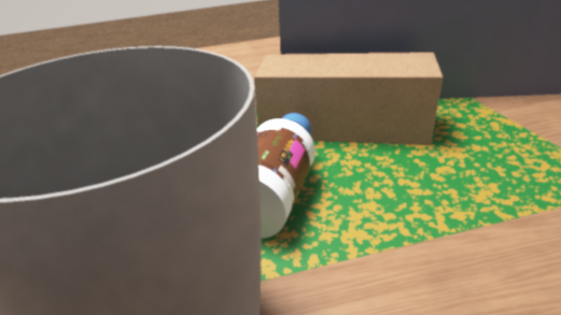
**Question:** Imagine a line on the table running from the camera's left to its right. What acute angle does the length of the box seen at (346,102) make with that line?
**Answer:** Roughly 9 degrees

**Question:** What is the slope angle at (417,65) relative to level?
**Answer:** Roughly 0 degrees

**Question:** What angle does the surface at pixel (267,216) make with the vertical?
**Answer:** Roughly 0 degrees

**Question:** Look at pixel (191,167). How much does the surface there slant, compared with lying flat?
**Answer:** Roughly 90 degrees

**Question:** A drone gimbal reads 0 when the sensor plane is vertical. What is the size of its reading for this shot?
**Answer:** Roughly 31 degrees

